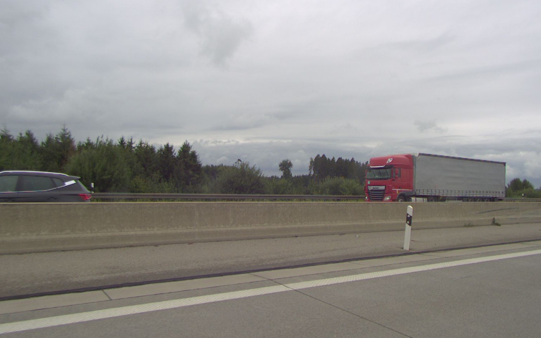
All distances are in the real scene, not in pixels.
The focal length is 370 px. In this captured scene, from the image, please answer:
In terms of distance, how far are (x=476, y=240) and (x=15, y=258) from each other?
1173 centimetres

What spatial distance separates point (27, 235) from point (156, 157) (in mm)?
49561

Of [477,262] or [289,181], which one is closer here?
[477,262]

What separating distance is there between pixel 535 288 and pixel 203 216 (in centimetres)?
638

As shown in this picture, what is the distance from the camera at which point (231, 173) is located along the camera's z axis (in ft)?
172

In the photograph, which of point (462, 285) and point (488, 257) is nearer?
point (462, 285)

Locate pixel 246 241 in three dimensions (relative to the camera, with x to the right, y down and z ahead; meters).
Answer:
(-0.58, 1.66, 8.76)

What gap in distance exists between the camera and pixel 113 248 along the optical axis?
7.08 metres

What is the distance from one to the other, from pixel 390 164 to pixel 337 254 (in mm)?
22223

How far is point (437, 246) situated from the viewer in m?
10.0

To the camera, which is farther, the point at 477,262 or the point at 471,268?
the point at 477,262

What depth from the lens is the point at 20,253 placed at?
6.38m

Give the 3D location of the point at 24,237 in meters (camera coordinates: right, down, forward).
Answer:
(-4.56, 1.21, 6.56)

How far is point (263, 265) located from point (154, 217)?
270 cm

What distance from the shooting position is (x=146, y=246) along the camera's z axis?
7502 mm

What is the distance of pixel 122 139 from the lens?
7037 centimetres

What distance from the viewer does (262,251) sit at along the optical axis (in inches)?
311

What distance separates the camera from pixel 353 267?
7.07m

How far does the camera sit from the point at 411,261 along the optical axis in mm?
7834

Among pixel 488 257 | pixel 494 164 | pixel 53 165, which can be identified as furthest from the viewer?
pixel 53 165

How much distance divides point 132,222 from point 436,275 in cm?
600

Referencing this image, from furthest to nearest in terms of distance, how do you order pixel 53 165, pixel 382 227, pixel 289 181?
pixel 289 181, pixel 53 165, pixel 382 227

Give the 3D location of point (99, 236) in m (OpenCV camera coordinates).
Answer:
(-3.47, 1.31, 7.26)
